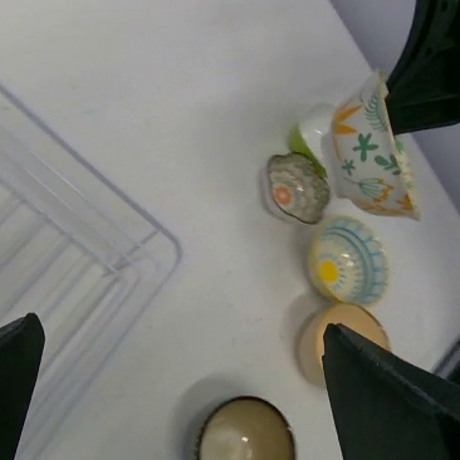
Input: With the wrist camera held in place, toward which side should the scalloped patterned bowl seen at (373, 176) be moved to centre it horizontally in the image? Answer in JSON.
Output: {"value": "left"}
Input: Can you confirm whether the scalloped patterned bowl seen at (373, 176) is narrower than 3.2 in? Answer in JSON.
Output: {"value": true}
